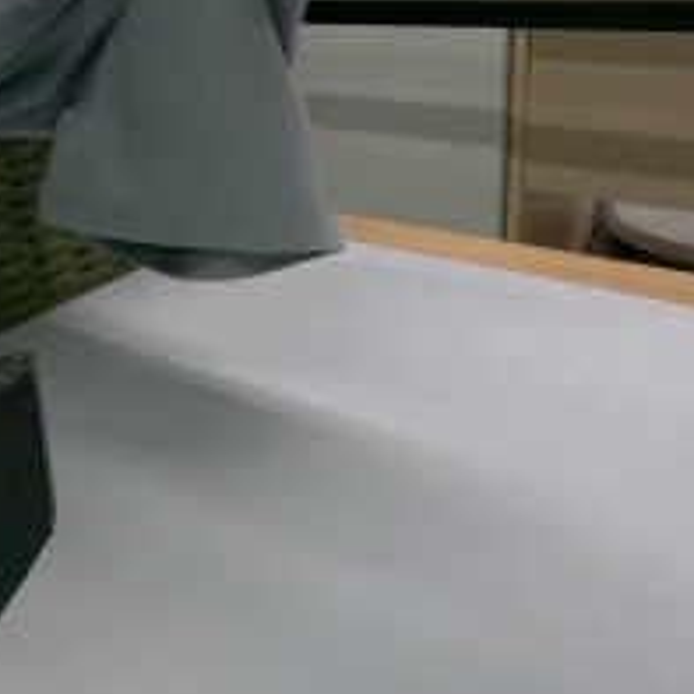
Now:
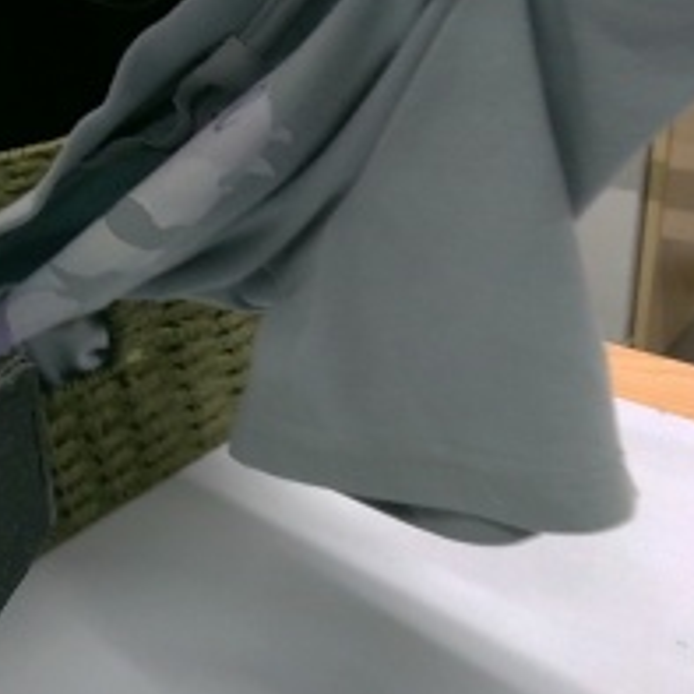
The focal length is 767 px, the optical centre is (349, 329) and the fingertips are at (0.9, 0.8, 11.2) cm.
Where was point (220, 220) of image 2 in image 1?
[24, 32]
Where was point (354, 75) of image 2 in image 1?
out of view
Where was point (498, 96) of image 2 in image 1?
out of view
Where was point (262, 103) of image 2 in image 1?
out of view
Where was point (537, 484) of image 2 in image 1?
[258, 219]
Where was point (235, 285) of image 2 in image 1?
[46, 101]
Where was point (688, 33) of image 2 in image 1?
out of view
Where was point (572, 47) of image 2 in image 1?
out of view
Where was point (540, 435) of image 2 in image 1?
[260, 178]
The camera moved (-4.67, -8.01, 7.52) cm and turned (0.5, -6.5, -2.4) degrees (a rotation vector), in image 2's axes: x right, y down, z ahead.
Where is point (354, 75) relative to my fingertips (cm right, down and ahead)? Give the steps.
Match in image 1: out of view, so can't triangulate
Depth: about 19.6 cm
Right of the camera = (x - centre x) * depth / focal length = (354 - 349) * 19.6 / 767 = 0.1 cm
Down from the camera = (y - centre y) * depth / focal length = (75 - 329) * 19.6 / 767 = -6.5 cm
From the fingertips = (right, down, depth) - fingertips = (0.1, -6.5, 19.6) - (0.9, 0.8, 11.2) = (-0.8, -7.3, 8.4) cm
Between the fingers? no
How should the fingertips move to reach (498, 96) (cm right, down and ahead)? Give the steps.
Match in image 1: out of view, so can't triangulate
Depth: about 18.3 cm
Right of the camera = (x - centre x) * depth / focal length = (498 - 349) * 18.3 / 767 = 3.6 cm
Down from the camera = (y - centre y) * depth / focal length = (96 - 329) * 18.3 / 767 = -5.6 cm
From the fingertips = (right, down, depth) - fingertips = (3.6, -5.6, 18.3) - (0.9, 0.8, 11.2) = (2.7, -6.4, 7.1) cm
Between the fingers? no
